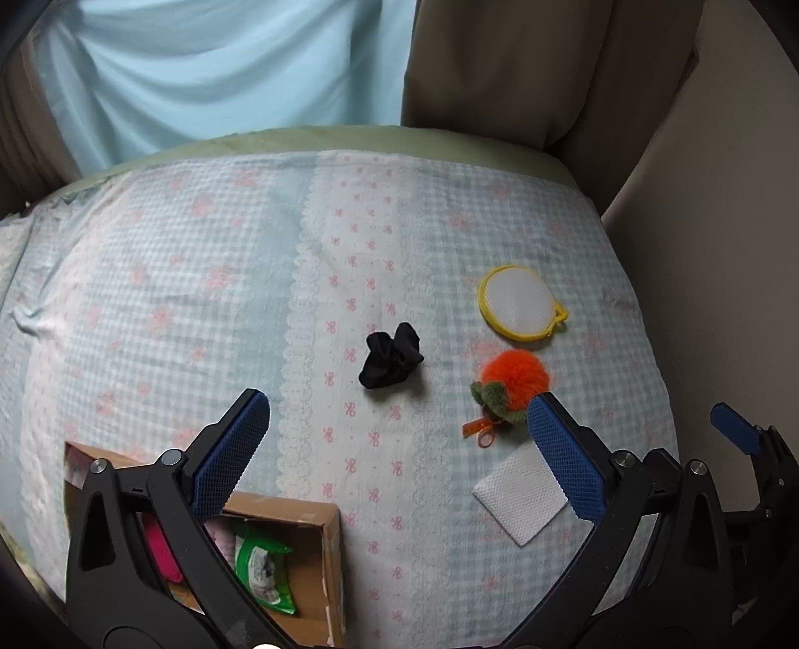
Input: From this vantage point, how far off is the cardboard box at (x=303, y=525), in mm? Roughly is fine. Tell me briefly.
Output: Somewhere near 175mm.
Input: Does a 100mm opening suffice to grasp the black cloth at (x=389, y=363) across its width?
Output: yep
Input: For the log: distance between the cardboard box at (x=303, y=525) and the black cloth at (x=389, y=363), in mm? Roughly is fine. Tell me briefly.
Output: It's about 177mm.
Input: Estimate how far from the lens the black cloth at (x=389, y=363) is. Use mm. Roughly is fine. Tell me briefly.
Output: About 306mm.
